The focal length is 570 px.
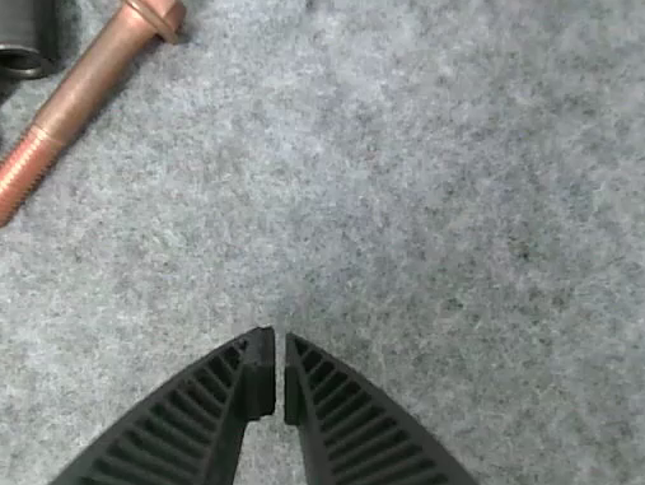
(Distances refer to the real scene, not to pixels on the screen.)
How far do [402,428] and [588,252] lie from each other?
2.70 inches

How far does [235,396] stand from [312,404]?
0.014 m

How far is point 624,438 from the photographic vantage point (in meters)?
0.131

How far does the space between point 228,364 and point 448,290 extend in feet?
0.181

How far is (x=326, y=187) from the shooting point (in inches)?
5.60

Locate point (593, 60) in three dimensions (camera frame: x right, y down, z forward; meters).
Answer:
(0.066, -0.044, 0.141)

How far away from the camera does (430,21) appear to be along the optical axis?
5.71 inches

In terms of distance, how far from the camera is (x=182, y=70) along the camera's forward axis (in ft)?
0.486

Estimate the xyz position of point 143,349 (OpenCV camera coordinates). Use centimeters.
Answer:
(-4.4, 2.6, 14.1)

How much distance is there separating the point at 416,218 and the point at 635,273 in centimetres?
5.2

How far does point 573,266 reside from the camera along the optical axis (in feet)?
0.446

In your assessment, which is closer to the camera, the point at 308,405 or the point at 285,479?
the point at 308,405

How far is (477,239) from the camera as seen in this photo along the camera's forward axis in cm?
13.8

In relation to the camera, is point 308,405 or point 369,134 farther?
point 369,134

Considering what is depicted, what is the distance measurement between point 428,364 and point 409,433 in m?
0.040

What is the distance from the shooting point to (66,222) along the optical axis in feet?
0.479

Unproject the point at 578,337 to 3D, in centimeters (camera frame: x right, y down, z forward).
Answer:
(5.9, 2.2, 13.4)

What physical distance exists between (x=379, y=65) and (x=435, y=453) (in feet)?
0.310

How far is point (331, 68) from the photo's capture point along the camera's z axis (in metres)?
0.145

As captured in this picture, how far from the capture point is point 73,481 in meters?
0.082

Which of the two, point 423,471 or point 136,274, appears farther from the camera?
point 136,274
